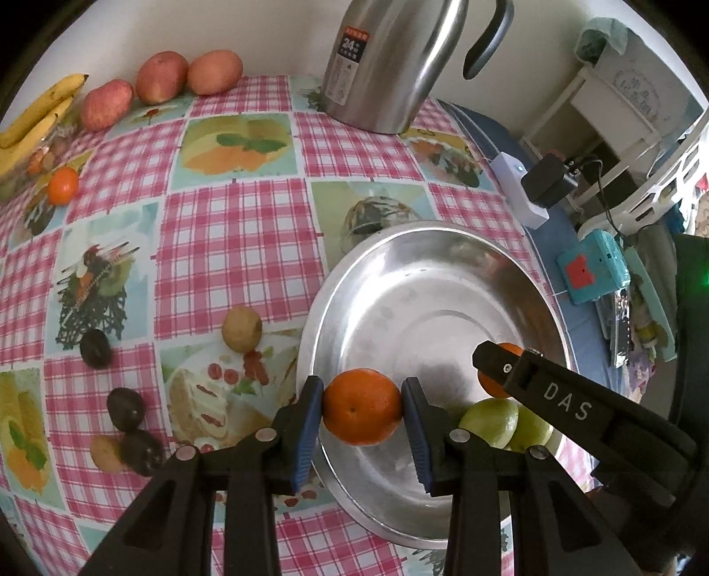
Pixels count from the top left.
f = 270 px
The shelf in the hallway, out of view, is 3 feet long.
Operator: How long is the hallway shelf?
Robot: The hallway shelf is 3 feet long.
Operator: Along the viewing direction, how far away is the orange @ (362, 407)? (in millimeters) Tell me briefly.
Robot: Estimated at 107 mm.
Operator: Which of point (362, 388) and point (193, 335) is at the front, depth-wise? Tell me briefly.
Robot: Point (362, 388), I think.
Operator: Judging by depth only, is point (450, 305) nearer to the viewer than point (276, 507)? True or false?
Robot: False
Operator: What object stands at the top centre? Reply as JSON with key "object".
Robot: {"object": "metal jug"}
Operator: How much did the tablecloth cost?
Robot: I can't tell the tablecloth's price from a photo.
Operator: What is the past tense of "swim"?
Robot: The past tense of "swim" is "swam".
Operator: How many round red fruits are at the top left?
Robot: Three red fruits
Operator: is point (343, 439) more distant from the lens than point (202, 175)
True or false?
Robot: False
